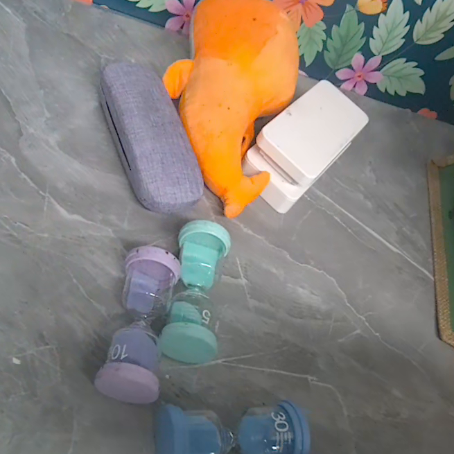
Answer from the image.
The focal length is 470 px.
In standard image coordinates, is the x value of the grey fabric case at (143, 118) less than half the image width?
yes
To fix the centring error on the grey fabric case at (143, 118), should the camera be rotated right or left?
left
